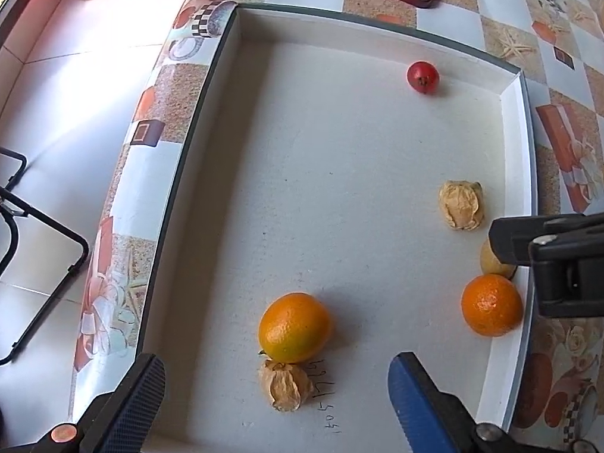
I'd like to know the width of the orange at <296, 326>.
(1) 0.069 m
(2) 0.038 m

(2)

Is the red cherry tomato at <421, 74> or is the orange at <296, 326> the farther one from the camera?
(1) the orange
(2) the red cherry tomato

(2)

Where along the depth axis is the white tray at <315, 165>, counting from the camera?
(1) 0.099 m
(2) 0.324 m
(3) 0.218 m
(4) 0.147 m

(3)

